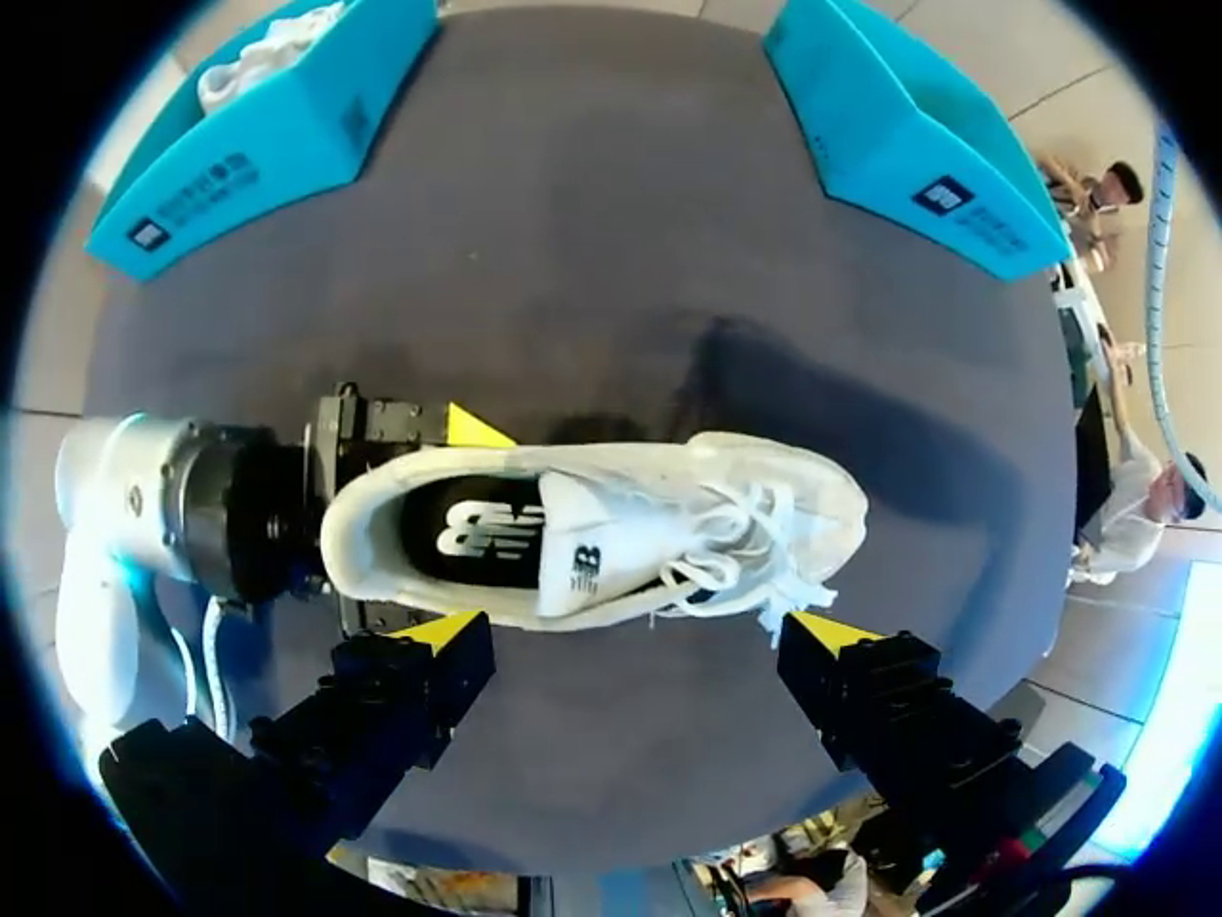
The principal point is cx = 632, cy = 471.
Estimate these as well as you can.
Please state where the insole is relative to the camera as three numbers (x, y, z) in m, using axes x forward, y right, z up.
(0.192, -0.087, -0.031)
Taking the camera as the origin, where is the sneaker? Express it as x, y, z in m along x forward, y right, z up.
(0.165, 0.036, -0.023)
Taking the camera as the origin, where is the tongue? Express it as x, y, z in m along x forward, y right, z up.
(0.146, -0.011, -0.027)
